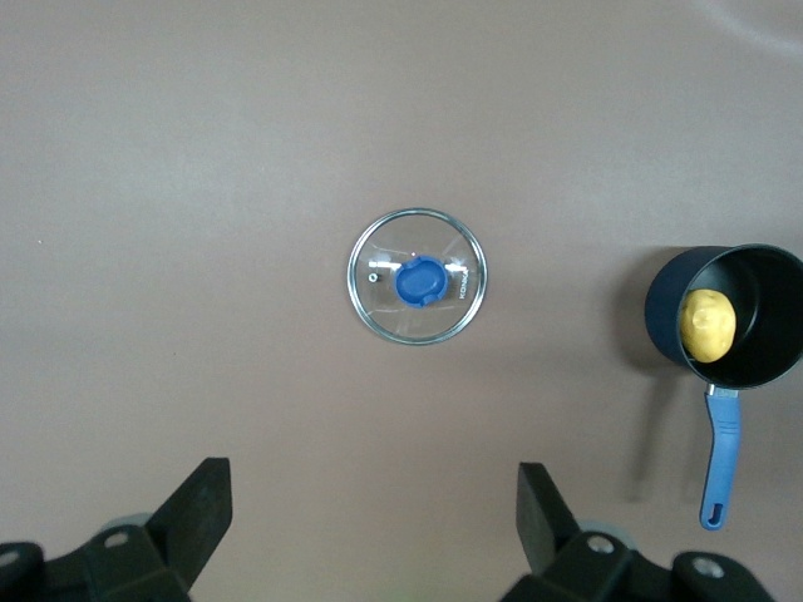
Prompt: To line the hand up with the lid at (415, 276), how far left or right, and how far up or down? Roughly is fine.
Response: 2 cm to the right and 6 cm up, then it's aligned.

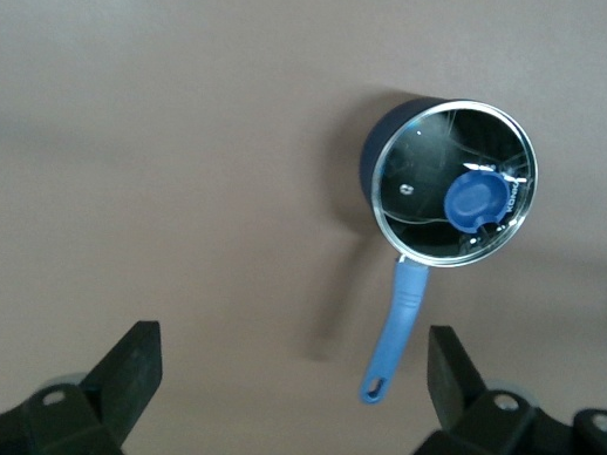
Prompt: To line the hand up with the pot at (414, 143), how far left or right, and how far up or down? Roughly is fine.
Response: 10 cm to the right and 7 cm up, then it's aligned.

